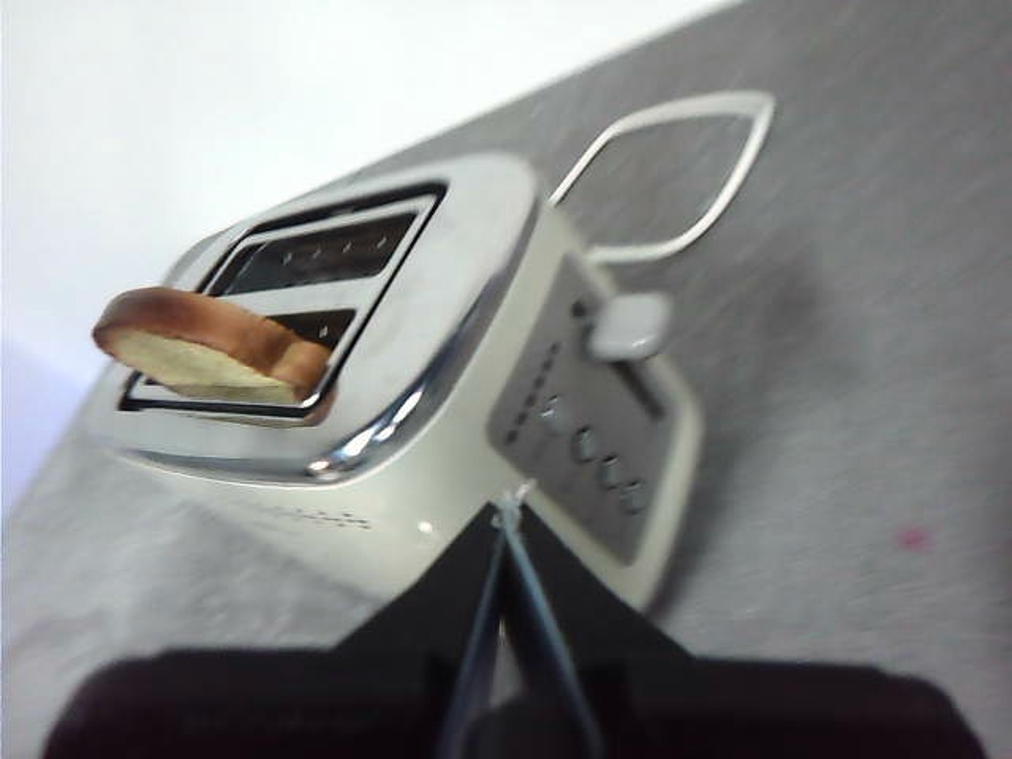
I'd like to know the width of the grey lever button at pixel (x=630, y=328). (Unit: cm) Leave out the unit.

3

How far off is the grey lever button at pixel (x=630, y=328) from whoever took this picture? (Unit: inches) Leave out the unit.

10

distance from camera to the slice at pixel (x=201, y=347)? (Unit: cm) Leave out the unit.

22

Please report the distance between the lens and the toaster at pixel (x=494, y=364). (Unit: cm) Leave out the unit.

23

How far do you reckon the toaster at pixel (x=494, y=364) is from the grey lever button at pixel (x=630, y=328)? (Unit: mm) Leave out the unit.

56

